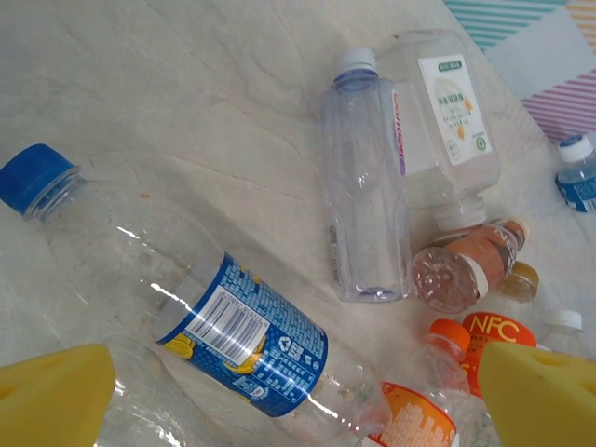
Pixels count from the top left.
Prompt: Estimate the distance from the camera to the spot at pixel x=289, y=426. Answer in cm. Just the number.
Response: 19.5

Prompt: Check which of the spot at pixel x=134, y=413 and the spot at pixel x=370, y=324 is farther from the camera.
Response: spot at pixel x=370, y=324

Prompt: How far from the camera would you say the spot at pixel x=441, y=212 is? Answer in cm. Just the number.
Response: 31.2

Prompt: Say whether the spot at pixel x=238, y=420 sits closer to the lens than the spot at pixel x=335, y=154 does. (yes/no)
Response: yes

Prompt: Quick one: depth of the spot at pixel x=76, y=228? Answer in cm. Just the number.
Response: 17.3

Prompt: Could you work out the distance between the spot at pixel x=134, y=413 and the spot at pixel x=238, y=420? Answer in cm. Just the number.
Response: 7.2

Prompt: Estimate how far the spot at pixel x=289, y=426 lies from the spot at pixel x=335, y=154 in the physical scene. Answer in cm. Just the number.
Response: 17.6

